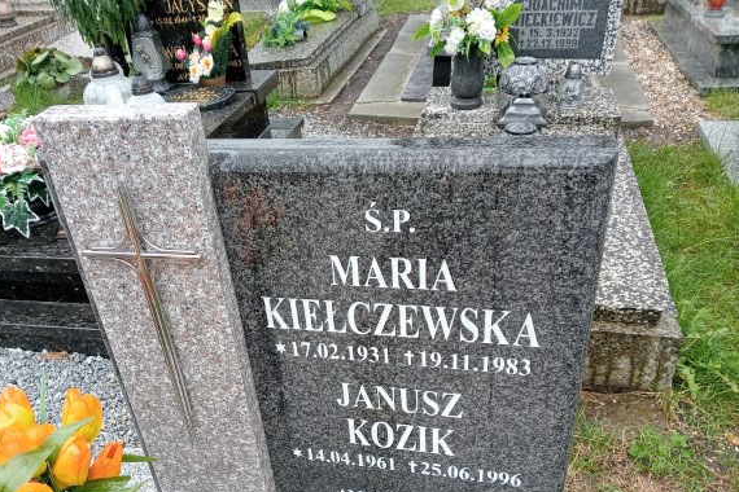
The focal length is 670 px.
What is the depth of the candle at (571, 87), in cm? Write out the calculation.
Opposite edges: (577, 61), (565, 107)
Actual span ≈ 19.3 cm
Span in the image = sqrt((577 - 565)^2 + (107 - 61)^2) = 48 px
Distance from the camera = focal length * actual span / span in the image = 670 * 19.3 / 48 = 269.4 cm
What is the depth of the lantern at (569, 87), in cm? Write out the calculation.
Opposite edges: (576, 61), (565, 108)
Actual span ≈ 19.4 cm
Span in the image = sqrt((576 - 565)^2 + (108 - 61)^2) = 48 px
Distance from the camera = focal length * actual span / span in the image = 670 * 19.4 / 48 = 270.8 cm
